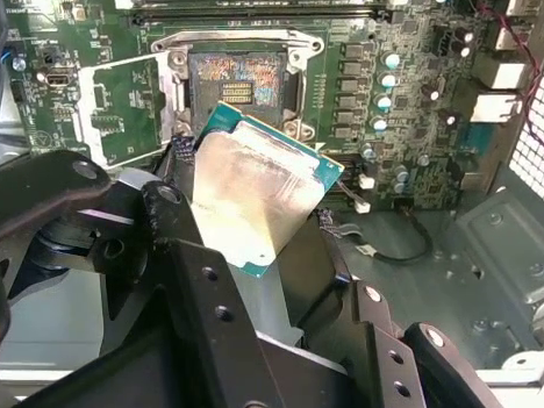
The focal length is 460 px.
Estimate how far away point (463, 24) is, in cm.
26.2
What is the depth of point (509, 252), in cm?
24.6
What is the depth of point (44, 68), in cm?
28.2
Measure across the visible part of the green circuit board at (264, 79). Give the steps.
True size ≈ 27.7 cm
Endpoints: (12, 79), (457, 79)
Apparent size = 457 - 12 = 445 px
